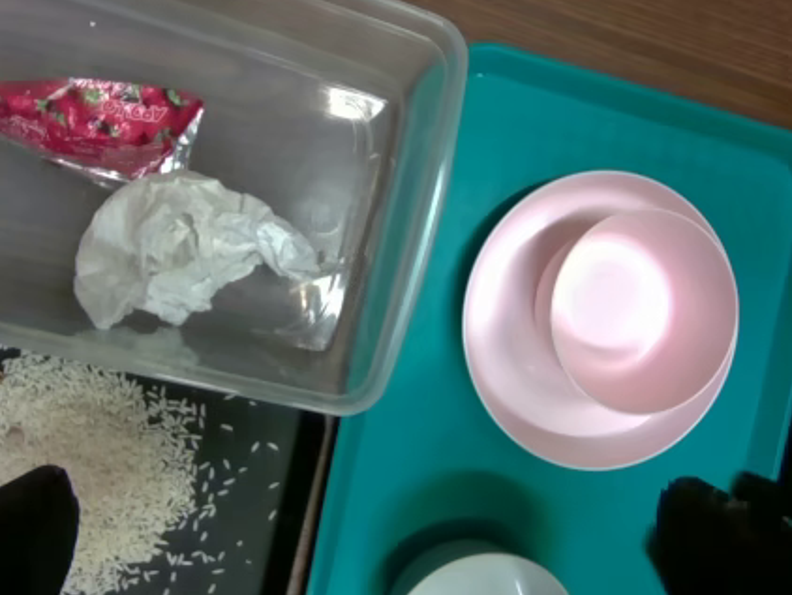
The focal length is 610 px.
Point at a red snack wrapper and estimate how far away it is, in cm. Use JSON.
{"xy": [111, 126], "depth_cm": 32.6}
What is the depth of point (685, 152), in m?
0.408
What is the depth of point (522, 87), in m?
0.387
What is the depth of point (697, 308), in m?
0.387
